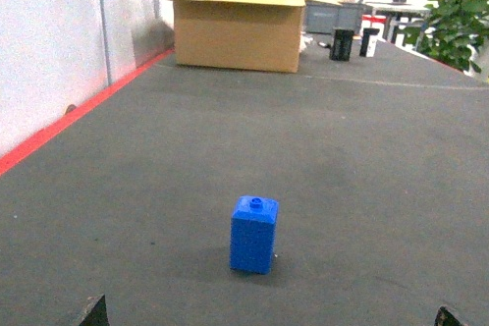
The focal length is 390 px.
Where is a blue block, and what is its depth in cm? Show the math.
Location: (252, 237)
Endpoints: (249, 271), (256, 198)
Size in pixels = sqrt((256 - 249)^2 + (271 - 198)^2) = 73 px
True size: about 8.3 cm
Depth = focal length * true size / size in pixels = 390 * 8.3 / 73 = 44.3 cm
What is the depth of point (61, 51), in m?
0.91
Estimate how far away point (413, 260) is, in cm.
47.7
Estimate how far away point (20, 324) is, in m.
0.37
